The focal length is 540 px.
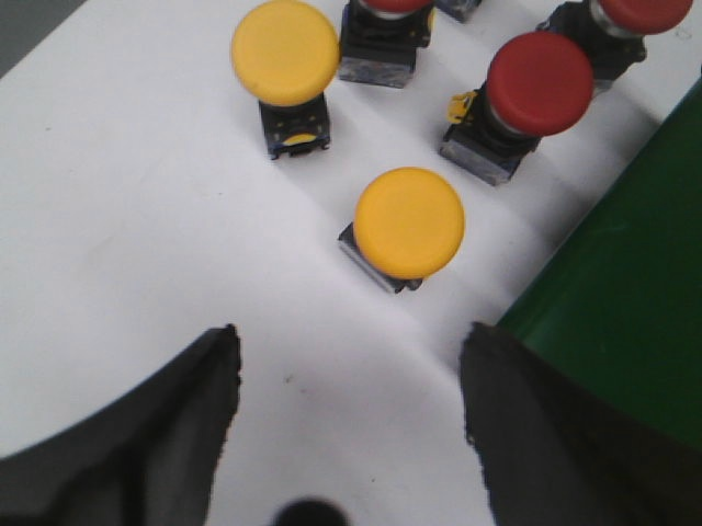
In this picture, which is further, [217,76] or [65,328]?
[217,76]

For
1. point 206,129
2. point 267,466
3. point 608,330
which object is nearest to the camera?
point 608,330

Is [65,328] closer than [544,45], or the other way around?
[544,45]

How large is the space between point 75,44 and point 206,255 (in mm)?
123

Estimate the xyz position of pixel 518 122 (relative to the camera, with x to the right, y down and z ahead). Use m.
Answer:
(0.059, -0.041, 0.191)

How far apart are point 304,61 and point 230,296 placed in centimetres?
11.4

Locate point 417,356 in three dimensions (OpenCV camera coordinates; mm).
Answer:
(30, 55, 249)

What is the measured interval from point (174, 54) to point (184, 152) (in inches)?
1.99

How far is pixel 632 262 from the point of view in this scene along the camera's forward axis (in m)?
0.19

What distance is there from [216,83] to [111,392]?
0.497ft

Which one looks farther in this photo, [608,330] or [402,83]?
[402,83]

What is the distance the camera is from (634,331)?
0.610ft

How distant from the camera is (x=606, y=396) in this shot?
182 millimetres

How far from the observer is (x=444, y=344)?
9.84 inches

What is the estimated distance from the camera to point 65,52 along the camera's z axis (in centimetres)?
26.3

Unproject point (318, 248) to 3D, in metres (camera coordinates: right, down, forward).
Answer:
(-0.016, 0.005, 0.254)

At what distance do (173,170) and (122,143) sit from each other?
0.091ft

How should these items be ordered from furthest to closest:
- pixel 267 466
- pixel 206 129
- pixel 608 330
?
pixel 206 129 → pixel 267 466 → pixel 608 330

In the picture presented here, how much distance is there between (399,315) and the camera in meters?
0.25

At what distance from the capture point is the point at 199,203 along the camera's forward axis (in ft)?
0.84

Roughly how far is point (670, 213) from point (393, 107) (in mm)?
131

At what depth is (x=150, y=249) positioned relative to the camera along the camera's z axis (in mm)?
250

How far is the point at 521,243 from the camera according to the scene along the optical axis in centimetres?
25.9
